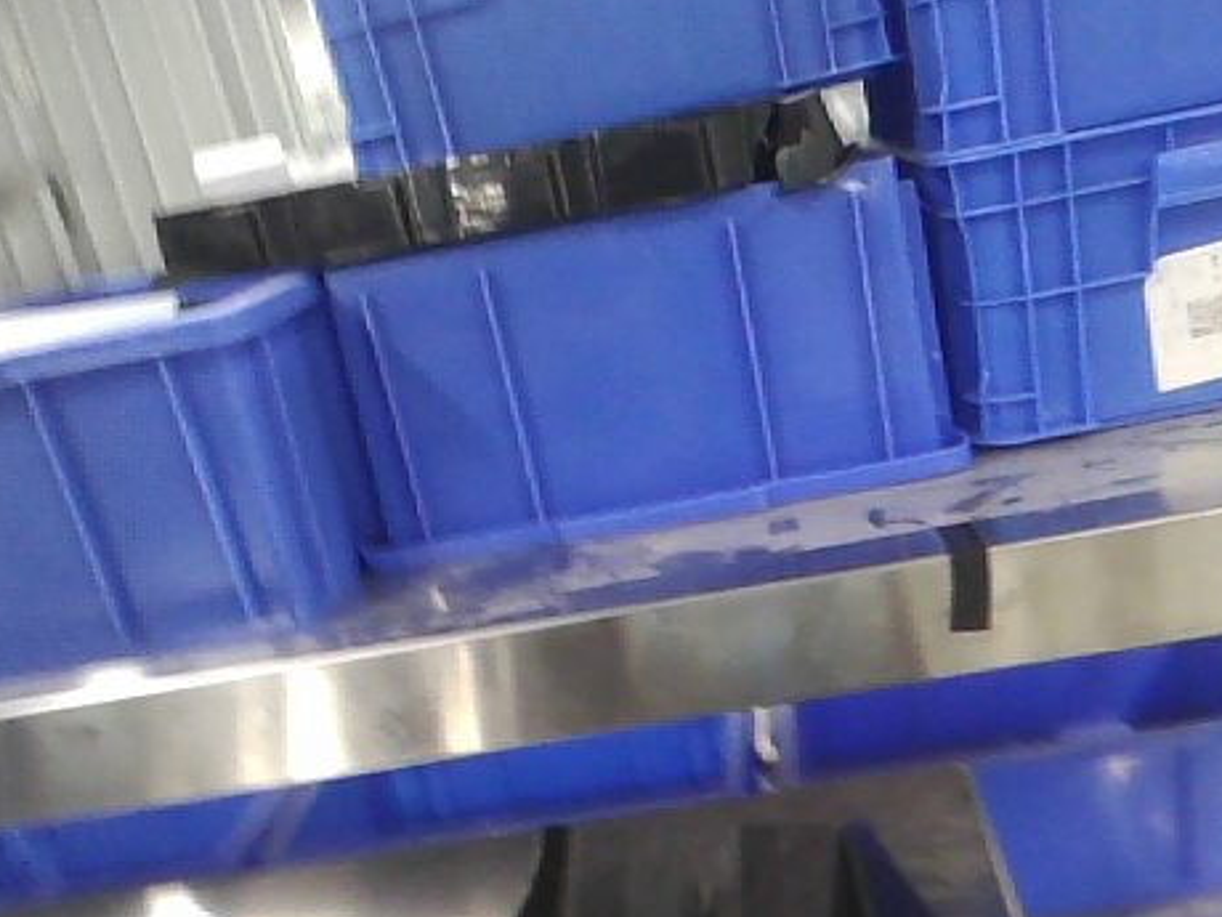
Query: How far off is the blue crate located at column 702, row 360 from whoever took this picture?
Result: Estimated at 72.0 cm.
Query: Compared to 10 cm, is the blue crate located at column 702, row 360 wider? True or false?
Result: true
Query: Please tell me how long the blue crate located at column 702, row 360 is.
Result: My estimate is 33.0 cm.
